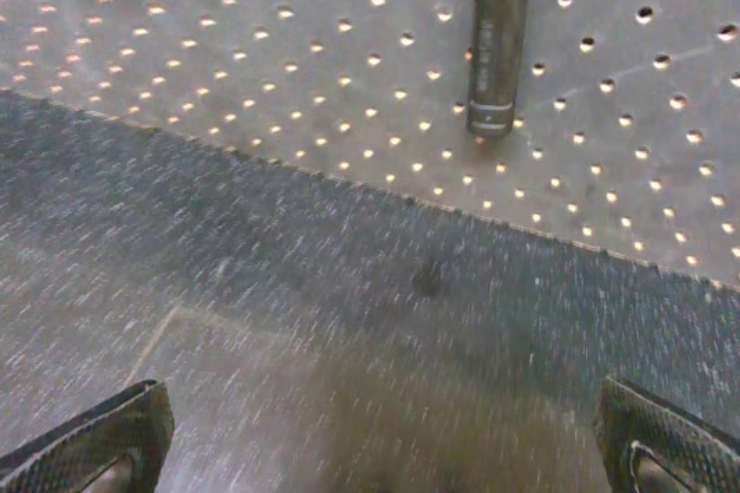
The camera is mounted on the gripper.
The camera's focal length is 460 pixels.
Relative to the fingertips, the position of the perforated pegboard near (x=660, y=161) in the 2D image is higher.
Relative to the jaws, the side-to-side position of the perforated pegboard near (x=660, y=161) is 4.4 inches right.
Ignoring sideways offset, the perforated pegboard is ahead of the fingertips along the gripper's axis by 4.4 inches.
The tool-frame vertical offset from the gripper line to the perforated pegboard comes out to 0.7 inches up.
